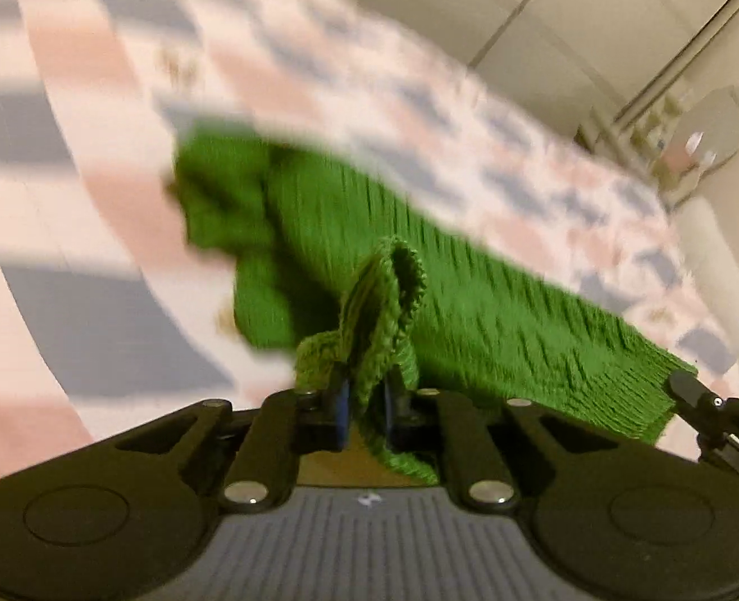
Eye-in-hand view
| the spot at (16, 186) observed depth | 275 mm |
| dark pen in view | no |
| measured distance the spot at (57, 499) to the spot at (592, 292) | 863 mm |
